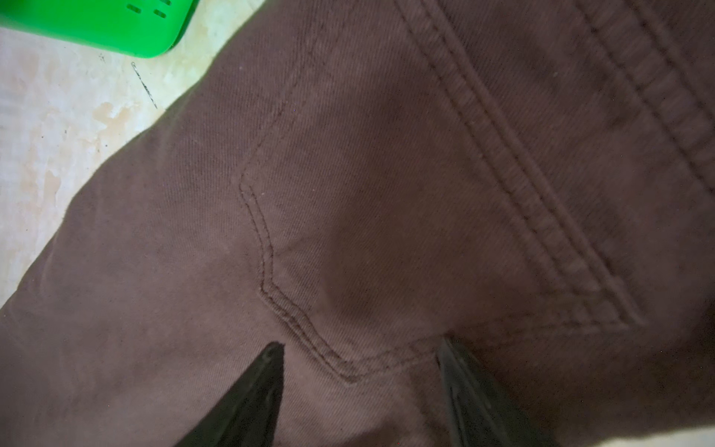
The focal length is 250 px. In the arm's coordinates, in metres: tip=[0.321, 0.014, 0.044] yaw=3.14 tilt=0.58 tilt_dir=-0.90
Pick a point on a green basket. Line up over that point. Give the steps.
Green basket: at (140, 28)
Where the gripper would land: (371, 347)
Error right in the image ≈ -0.137 m
Error up in the image ≈ 0.151 m
Image right, in the arm's axes = (cos(yaw), sin(yaw)) = (cos(3.14), sin(3.14)) = (-1.000, 0.002)
Image up, in the arm's axes = (-sin(yaw), cos(yaw)) = (-0.002, -1.000)
Move = error right × image right + error up × image up = -0.137 × (-1.000, 0.002) + 0.151 × (-0.002, -1.000) = (0.137, -0.151) m
Goal = tip + move = (0.321, 0.014) + (0.137, -0.151) = (0.458, -0.137) m
Distance to move = √(0.137² + (-0.151)²) = 0.204 m
Lined up before the move (within 0.02 m)? 0.204 ≥ 0.02, so no
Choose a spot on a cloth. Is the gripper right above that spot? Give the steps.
Cloth: at (413, 171)
Where the gripper would land: (371, 347)
Error right in the image ≈ 0.017 m
Error up in the image ≈ 0.069 m
Image right, in the arm's axes = (cos(yaw), sin(yaw)) = (cos(3.14), sin(3.14)) = (-1.000, 0.002)
Image up, in the arm's axes = (-sin(yaw), cos(yaw)) = (-0.002, -1.000)
Move = error right × image right + error up × image up = 0.017 × (-1.000, 0.002) + 0.069 × (-0.002, -1.000) = (-0.017, -0.069) m
Goal = tip + move = (0.321, 0.014) + (-0.017, -0.069) = (0.304, -0.055) m
Distance to move = √((-0.017)² + (-0.069)²) = 0.071 m
Lined up (within 0.02 m)? 0.071 ≥ 0.02, so no
